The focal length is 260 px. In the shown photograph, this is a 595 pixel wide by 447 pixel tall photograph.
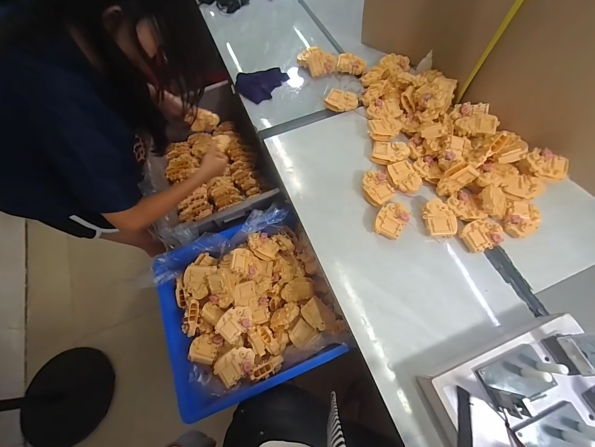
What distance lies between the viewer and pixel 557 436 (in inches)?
17.29

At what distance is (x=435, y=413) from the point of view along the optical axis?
514 mm

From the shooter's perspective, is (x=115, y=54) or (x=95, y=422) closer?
(x=115, y=54)

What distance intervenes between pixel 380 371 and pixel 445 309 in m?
0.193

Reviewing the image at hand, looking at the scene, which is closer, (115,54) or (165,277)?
(115,54)

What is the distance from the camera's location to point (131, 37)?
45.3cm

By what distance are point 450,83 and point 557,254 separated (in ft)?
1.793

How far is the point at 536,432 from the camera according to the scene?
17.82 inches

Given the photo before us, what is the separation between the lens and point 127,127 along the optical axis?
0.580m

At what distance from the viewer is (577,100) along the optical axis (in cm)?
65.4

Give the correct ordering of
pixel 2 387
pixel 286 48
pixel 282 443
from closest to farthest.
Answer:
pixel 282 443 < pixel 286 48 < pixel 2 387

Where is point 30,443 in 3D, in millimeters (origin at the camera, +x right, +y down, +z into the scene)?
(-1052, 864, 1036)

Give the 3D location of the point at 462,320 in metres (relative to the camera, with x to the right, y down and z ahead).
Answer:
(0.352, 0.207, 0.562)

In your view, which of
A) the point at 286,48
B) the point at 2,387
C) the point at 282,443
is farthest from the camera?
the point at 2,387

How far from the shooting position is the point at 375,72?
0.854 metres

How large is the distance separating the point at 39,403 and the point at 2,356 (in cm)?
29.7

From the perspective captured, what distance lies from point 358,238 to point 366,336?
230 millimetres

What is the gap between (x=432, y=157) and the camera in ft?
2.321

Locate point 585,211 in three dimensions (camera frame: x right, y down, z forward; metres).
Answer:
(0.727, -0.030, 0.665)

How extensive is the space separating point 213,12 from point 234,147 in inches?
22.13

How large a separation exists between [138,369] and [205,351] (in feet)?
3.024

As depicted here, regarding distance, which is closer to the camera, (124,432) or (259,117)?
(259,117)

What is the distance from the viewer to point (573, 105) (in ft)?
2.180
